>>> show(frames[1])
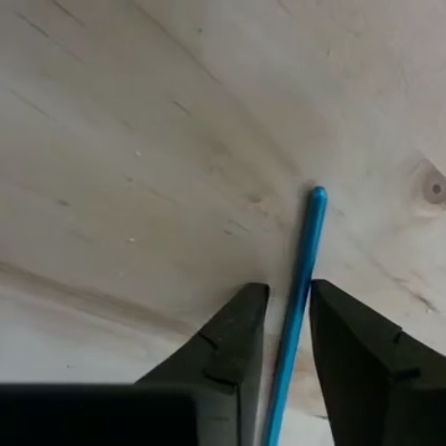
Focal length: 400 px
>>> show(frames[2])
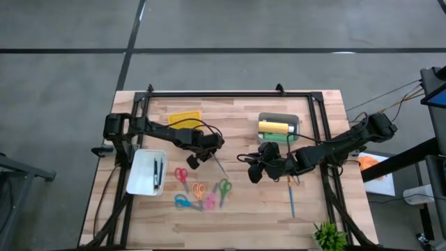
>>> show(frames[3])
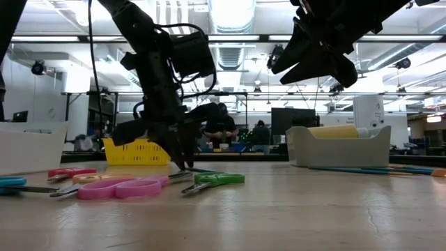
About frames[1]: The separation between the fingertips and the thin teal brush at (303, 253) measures 0.5 inches.
